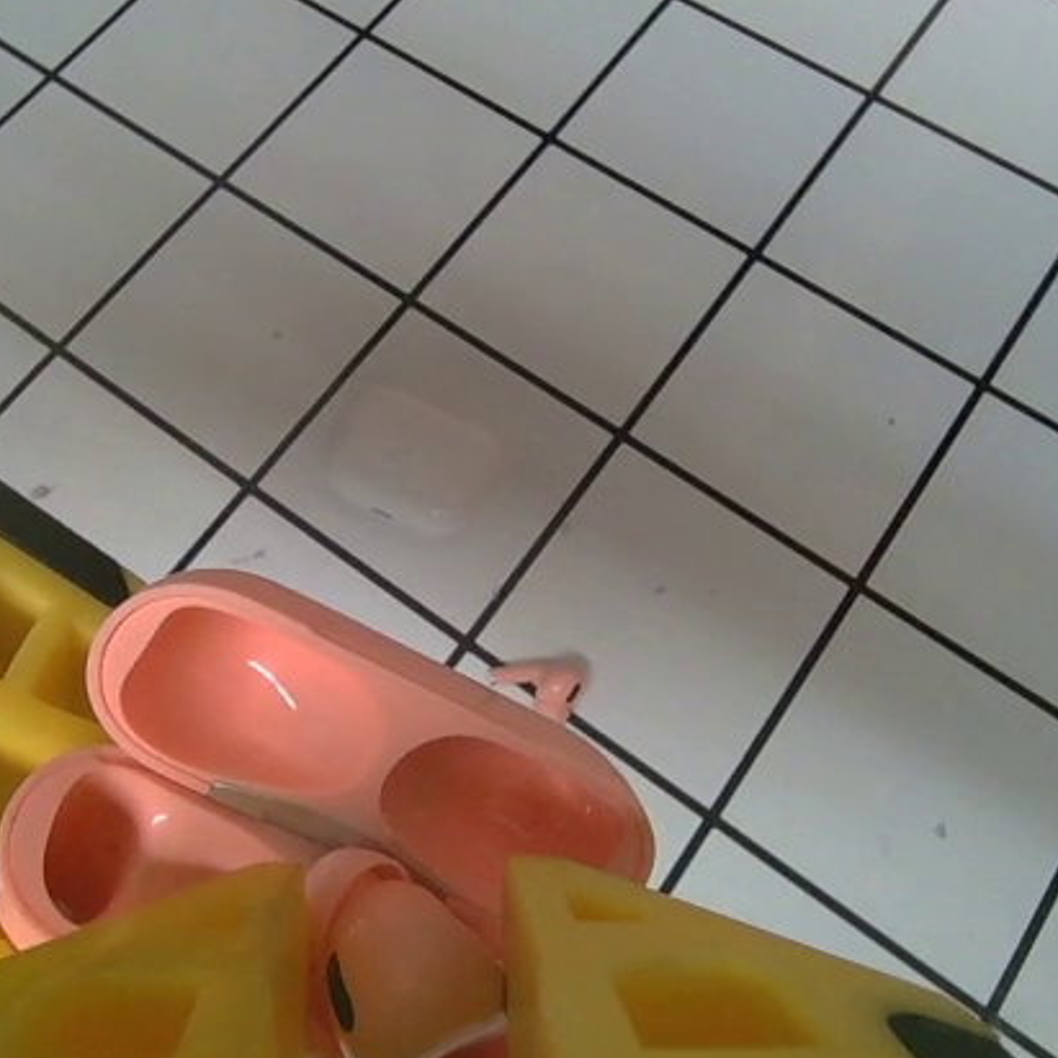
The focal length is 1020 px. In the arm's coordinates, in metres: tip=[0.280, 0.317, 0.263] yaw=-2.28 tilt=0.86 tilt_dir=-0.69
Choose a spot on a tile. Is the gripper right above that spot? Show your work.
Tile: pixel (938, 243)
Where the gripper would land: (403, 914)
Offset right in the image ≈ 0.218 m
Offset up in the image ≈ 0.262 m
Image right, in the arm's axes = (cos(yaw), sin(yaw)) = (cos(-2.28), sin(-2.28)) = (-0.651, -0.759)
Image up, in the arm's axes = (-sin(yaw), cos(yaw)) = (0.759, -0.651)
Move = offset right × image right + offset up × image up = 0.218 × (-0.651, -0.759) + 0.262 × (0.759, -0.651) = (0.057, -0.336) m
Goal = tip + move = (0.280, 0.317) + (0.057, -0.336) = (0.337, -0.019) m
Distance to move = √(0.057² + (-0.336)²) = 0.341 m
Lined up (within 0.02 m)? 0.341 ≥ 0.02, so no
